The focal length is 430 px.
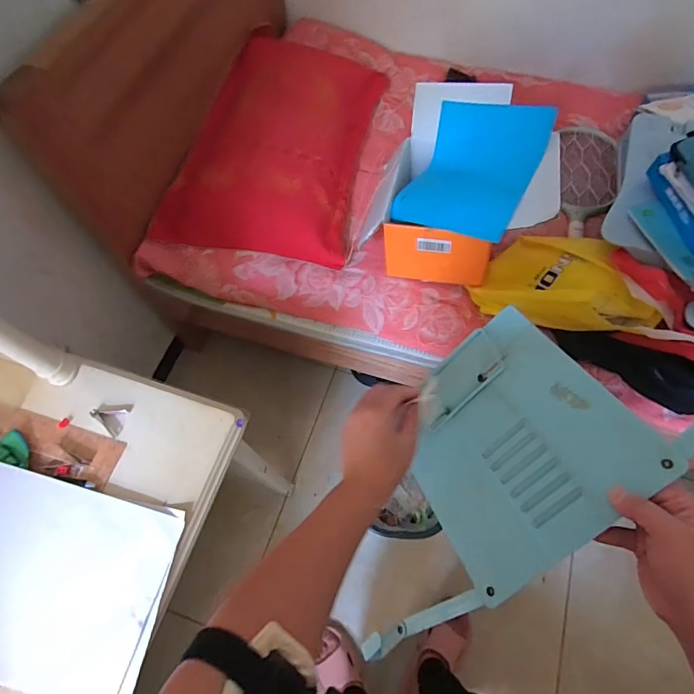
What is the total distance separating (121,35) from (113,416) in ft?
2.552

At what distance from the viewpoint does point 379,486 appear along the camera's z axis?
39.2 centimetres

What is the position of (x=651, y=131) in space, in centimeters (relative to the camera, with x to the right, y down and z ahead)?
(70.3, -49.7, 99.9)

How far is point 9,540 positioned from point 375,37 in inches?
66.33

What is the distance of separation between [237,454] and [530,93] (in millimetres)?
1293

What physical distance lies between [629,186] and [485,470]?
0.806 meters

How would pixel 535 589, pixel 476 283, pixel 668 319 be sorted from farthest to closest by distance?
pixel 535 589 → pixel 476 283 → pixel 668 319

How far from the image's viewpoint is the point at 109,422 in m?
0.606

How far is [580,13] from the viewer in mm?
1314

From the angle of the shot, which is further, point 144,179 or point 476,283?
point 144,179

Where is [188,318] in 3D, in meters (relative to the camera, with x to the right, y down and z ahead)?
(-0.518, -0.092, 1.415)

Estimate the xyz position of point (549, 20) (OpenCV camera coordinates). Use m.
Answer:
(0.622, -1.002, 1.329)

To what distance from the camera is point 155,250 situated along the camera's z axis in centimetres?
105.0

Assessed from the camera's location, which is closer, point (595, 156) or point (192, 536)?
point (192, 536)

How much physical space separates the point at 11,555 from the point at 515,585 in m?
0.573

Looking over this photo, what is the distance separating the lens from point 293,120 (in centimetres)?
111.1

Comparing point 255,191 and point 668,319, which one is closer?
point 668,319

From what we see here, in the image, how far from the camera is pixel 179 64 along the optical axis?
41.09 inches

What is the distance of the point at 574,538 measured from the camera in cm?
36.6

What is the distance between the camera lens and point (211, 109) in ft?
3.743

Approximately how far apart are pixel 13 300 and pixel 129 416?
478mm

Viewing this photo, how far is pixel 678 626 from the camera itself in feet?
0.987

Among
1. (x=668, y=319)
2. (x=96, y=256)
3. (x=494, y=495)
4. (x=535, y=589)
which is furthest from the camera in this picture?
(x=535, y=589)
